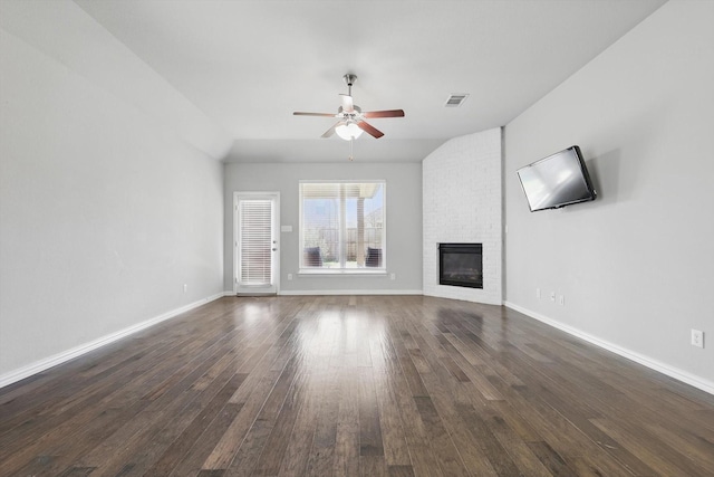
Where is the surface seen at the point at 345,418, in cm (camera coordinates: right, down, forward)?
(-7, 105, 204)

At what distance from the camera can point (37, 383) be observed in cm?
259

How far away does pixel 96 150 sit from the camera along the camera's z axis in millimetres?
3533

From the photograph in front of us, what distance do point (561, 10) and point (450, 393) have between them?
3.12m

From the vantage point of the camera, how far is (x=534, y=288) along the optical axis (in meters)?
4.79

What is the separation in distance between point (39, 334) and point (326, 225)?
15.9 feet

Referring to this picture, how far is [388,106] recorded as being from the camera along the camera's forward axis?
4.82m

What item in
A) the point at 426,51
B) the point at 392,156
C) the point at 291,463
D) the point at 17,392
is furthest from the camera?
the point at 392,156

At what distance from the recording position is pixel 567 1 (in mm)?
2734

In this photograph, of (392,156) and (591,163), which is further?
(392,156)

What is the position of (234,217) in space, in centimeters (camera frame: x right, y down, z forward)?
(-245, -43, 700)

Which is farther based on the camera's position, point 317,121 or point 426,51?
point 317,121

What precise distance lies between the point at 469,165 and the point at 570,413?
473cm

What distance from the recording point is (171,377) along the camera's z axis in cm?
271

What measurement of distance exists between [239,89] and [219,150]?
2.31 m

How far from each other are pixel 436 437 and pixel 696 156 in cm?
270

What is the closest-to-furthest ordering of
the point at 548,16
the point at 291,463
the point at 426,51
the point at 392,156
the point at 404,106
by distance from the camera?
the point at 291,463 → the point at 548,16 → the point at 426,51 → the point at 404,106 → the point at 392,156

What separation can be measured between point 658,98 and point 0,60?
508 cm

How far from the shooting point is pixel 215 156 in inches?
256

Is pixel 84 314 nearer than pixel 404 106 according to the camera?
Yes

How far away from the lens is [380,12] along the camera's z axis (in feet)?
9.36

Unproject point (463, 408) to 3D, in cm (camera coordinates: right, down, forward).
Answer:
(66, 105, 216)

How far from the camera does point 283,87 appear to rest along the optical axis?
420cm
